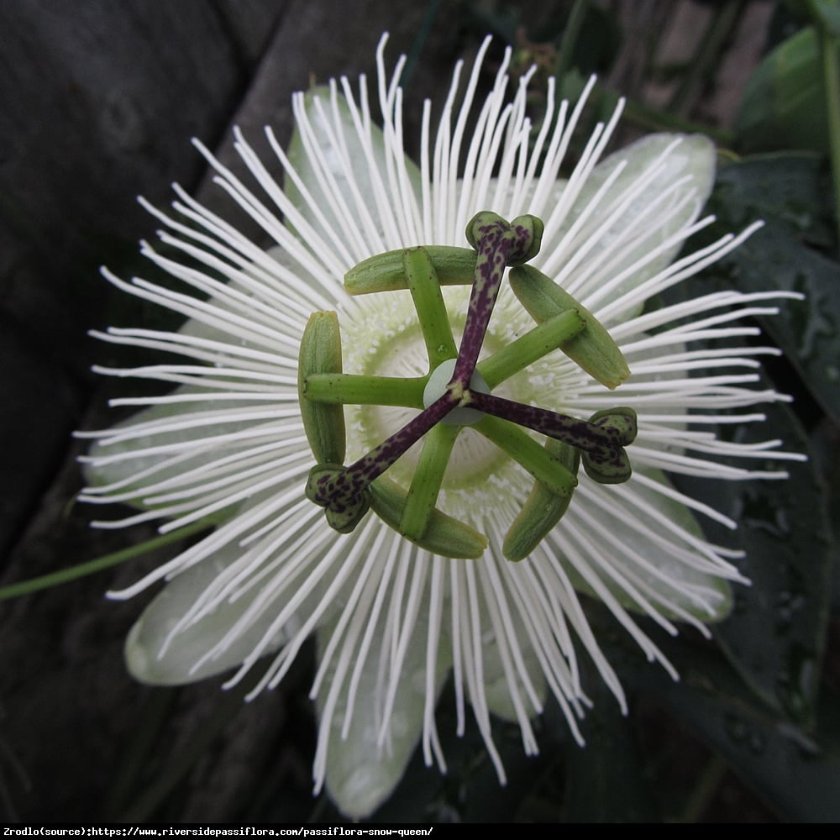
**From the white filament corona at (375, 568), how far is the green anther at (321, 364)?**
3.1 centimeters

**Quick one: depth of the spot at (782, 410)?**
Somewhere near 15.7 centimeters.

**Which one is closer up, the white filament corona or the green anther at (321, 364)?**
The green anther is the nearer one.

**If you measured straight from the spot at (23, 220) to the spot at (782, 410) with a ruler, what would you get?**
That's roughly 9.8 centimeters.

